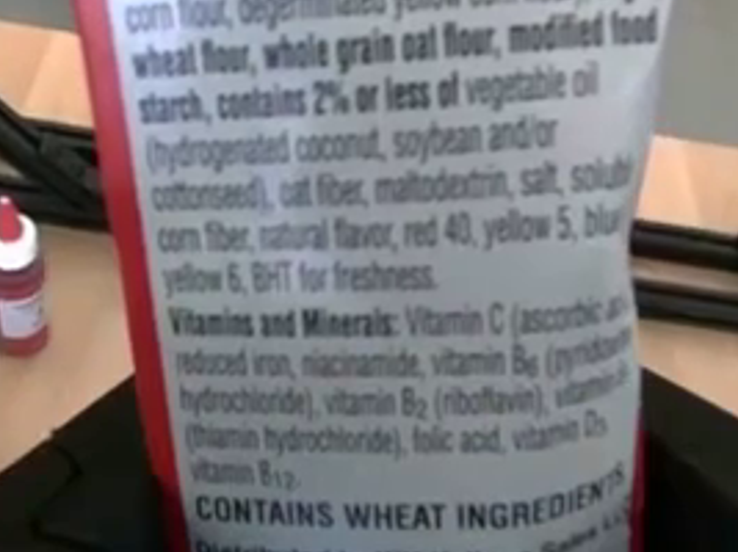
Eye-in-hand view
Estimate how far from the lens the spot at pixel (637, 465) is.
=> about 7.6 cm
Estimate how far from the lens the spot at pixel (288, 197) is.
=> about 6.1 cm
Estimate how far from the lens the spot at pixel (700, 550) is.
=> about 7.3 cm
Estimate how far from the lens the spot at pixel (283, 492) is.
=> about 6.9 cm
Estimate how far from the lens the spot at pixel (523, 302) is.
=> about 6.3 cm
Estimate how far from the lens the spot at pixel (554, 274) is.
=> about 6.3 cm
